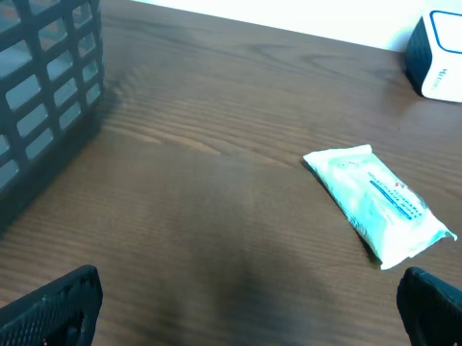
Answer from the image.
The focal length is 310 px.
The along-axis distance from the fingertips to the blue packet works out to 135 millimetres.
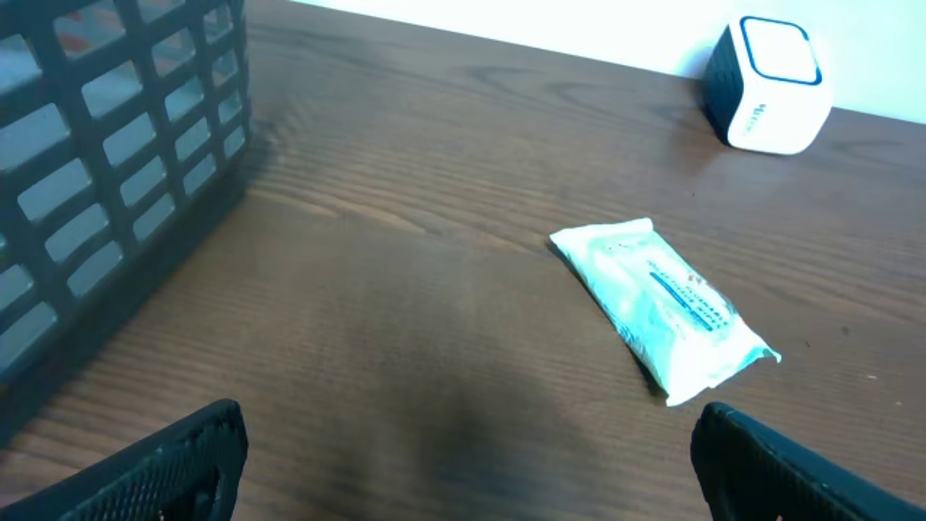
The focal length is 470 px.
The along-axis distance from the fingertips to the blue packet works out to 135 millimetres.
